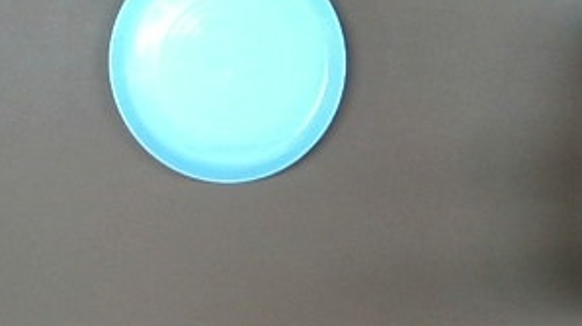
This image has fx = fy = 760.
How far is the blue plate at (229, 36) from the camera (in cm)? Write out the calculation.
Real span: about 18.4 cm
Opposite edges: (110, 62), (344, 62)
Span in pixels = 344 - 110 = 234 px
Depth = focal length * real span / span in pixels = 760 * 18.4 / 234 = 59.8 cm
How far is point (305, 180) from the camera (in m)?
0.63
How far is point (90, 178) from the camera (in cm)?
63.1
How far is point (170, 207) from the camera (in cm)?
63.3
